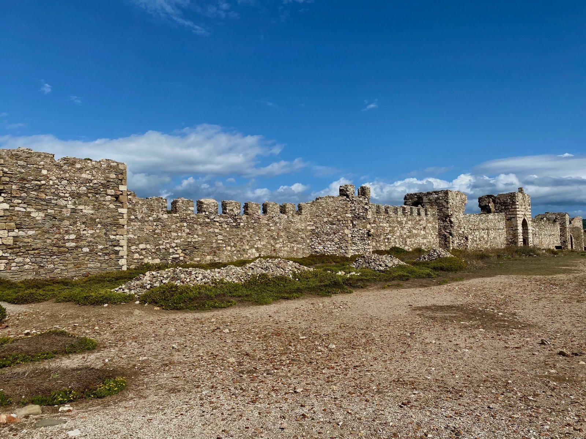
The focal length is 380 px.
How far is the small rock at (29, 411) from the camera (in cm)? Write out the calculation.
Opposite edges: (14, 412), (41, 408)
Actual size ≈ 38.9 cm
Apparent size = √((41 − 14)² + (412 − 408)²) = 27 px
Depth = focal length × actual size ÷ apparent size = 380 × 38.9 ÷ 27 = 547.5 cm
